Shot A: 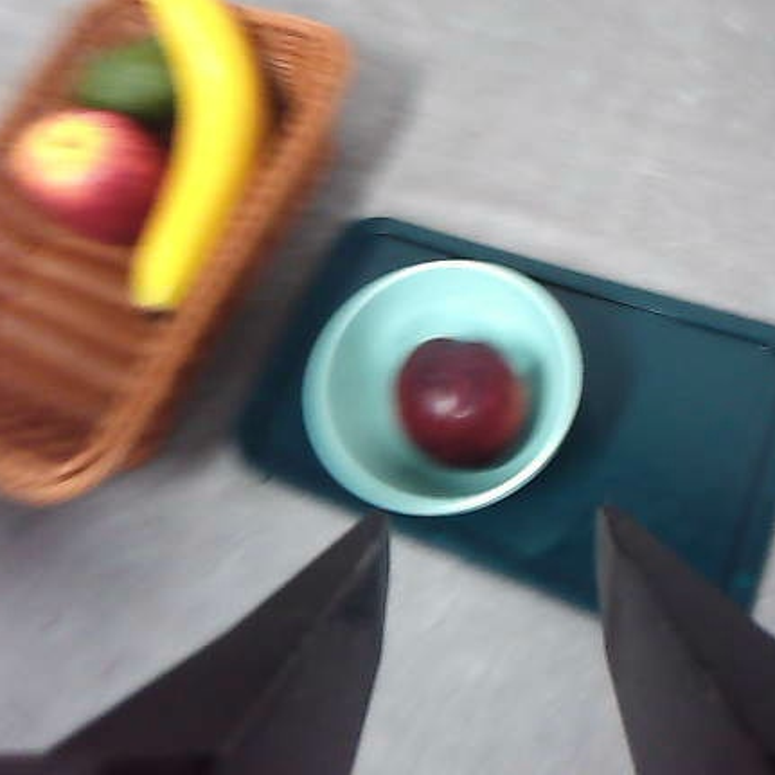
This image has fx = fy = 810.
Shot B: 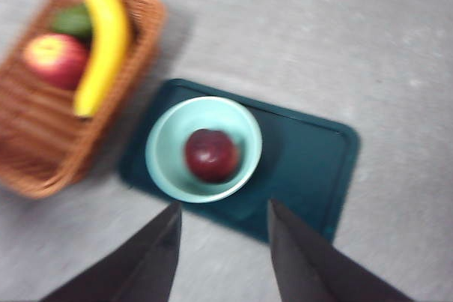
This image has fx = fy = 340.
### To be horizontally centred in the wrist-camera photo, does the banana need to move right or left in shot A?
right

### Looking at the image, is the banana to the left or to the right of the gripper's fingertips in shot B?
left

